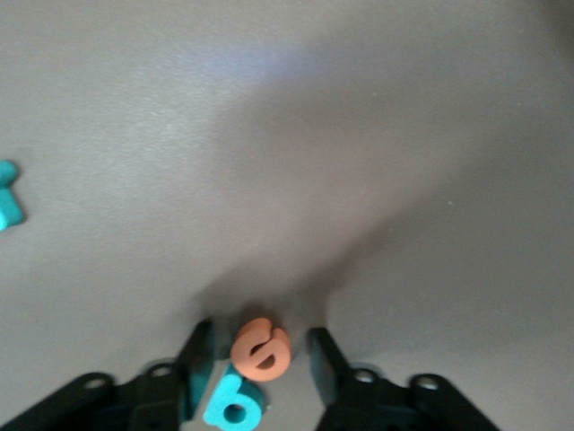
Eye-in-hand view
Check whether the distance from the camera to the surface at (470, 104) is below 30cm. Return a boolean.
true
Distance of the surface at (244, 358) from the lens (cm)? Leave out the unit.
14.8
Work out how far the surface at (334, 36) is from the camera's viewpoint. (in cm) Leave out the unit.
11.7
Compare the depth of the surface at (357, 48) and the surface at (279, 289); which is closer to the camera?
surface at (357, 48)
